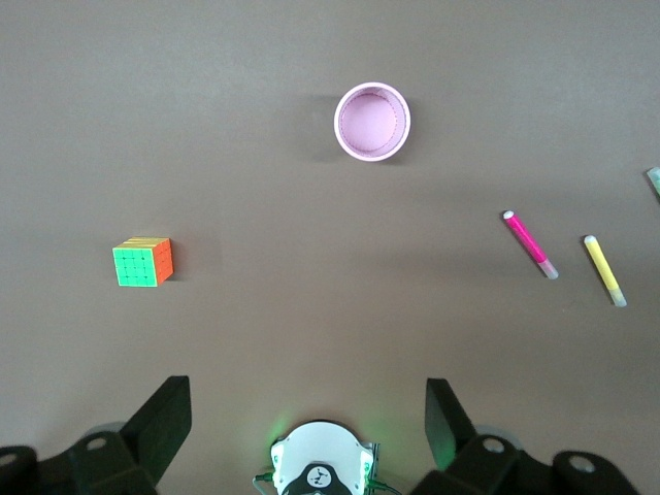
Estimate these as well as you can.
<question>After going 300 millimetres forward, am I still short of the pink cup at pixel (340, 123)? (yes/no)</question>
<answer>Yes.</answer>
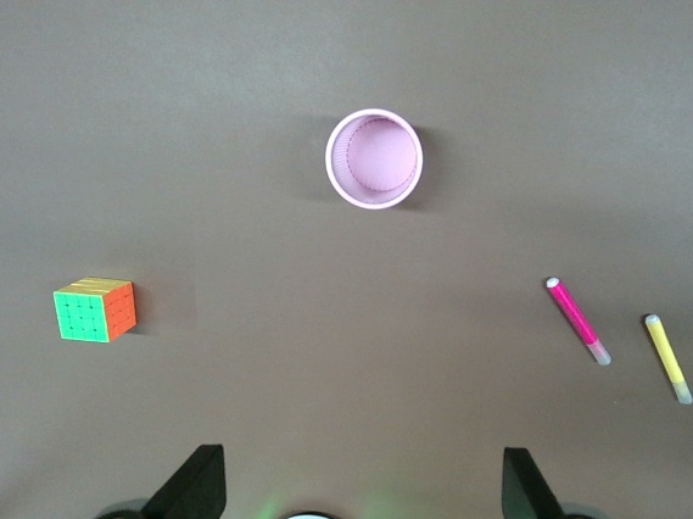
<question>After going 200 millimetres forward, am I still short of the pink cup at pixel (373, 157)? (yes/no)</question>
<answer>Yes.</answer>
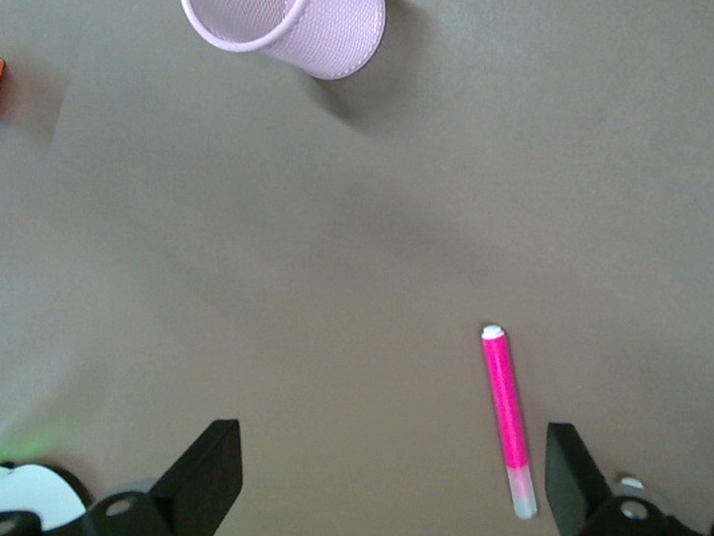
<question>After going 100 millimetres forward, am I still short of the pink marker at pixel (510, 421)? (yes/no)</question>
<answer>Yes.</answer>
